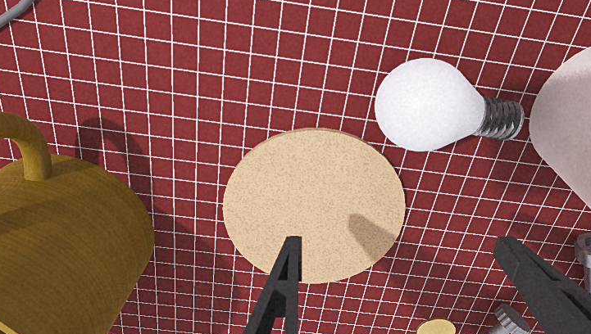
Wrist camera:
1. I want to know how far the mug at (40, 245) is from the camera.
Approx. 0.132 m.
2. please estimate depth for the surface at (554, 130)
Approx. 0.144 m.
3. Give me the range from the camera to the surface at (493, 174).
Approx. 0.178 m.
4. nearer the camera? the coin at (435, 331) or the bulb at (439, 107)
The bulb.
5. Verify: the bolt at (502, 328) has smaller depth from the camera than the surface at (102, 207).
No.
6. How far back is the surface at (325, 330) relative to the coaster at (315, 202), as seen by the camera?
Approx. 0.049 m.
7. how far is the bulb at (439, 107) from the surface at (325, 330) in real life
Approx. 0.169 m.
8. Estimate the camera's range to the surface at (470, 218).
Approx. 0.190 m.
